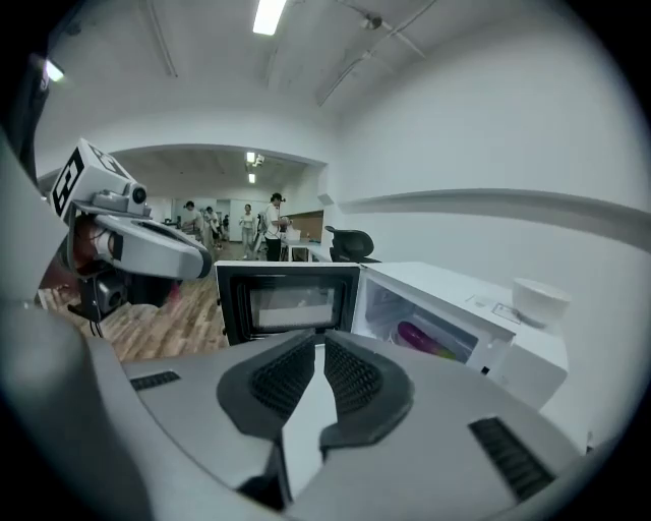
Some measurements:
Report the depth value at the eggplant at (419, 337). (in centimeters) 34.7 cm
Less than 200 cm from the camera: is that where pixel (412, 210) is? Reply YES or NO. YES
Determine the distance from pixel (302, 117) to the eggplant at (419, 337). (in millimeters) 3091 mm
